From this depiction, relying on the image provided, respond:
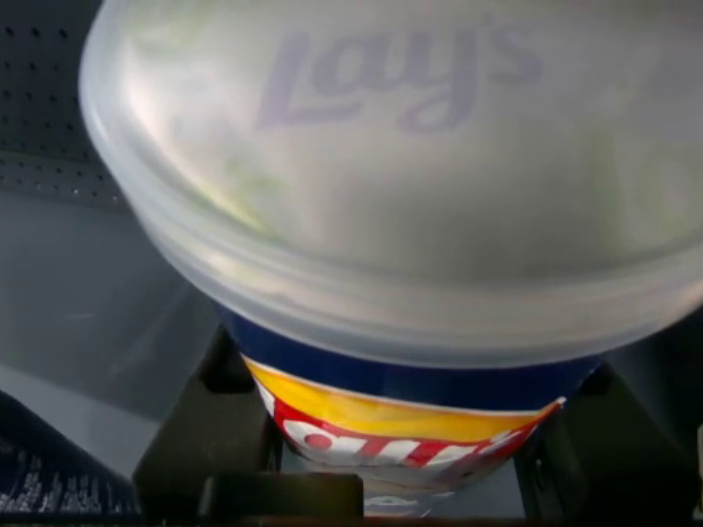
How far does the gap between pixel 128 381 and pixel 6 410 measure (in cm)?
22.9

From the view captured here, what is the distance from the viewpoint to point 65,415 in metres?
0.346

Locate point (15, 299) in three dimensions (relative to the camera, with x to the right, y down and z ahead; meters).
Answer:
(-0.311, 0.033, 0.442)

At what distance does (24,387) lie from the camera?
371 millimetres

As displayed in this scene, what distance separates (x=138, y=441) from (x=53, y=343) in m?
0.140

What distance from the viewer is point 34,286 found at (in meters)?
0.449

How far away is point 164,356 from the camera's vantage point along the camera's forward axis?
0.365 m

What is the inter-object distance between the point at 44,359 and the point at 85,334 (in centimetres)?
3.5

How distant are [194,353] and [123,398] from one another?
57 mm

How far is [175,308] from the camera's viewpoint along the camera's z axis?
397 millimetres

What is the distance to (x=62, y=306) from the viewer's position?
16.71 inches

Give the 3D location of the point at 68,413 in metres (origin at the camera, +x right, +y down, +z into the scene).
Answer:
(-0.206, 0.109, 0.347)

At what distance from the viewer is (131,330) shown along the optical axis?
39.0 centimetres

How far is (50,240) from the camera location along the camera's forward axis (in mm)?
488

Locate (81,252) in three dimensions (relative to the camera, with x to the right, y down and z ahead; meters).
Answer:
(-0.266, -0.011, 0.469)

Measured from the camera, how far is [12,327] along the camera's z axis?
420 millimetres

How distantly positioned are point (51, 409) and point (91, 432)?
0.150 ft

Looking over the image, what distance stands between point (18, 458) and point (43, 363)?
289 mm
